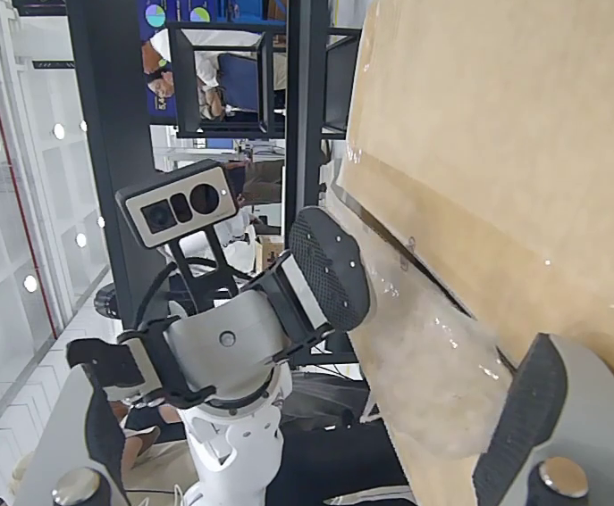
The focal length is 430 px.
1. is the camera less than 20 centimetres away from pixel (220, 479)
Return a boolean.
False
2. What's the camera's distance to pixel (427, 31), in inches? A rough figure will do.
About 8 inches.
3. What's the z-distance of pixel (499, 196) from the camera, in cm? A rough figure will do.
About 13 centimetres.
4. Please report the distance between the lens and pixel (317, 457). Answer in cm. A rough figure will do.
About 81 centimetres.
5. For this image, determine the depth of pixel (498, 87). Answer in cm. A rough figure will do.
About 14 centimetres.
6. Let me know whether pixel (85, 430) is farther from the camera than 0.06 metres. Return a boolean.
True
